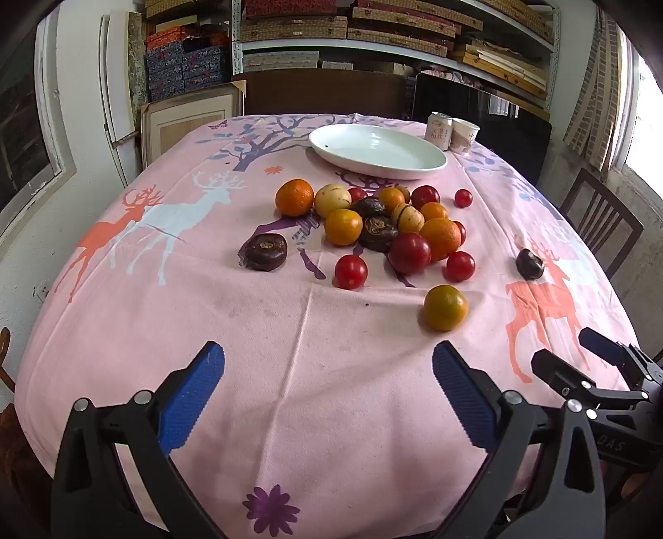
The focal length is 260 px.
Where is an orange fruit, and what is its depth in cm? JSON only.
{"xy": [293, 201], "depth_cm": 27.1}
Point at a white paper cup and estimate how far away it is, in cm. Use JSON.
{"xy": [463, 135], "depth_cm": 48.2}
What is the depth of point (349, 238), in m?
0.25
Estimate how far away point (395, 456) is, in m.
0.12
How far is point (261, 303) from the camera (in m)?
0.20
